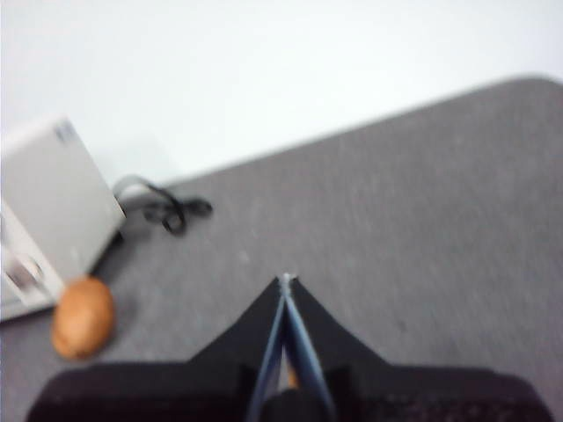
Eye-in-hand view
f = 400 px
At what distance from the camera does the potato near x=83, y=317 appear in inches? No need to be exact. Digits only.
16

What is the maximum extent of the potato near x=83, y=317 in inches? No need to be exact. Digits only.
3

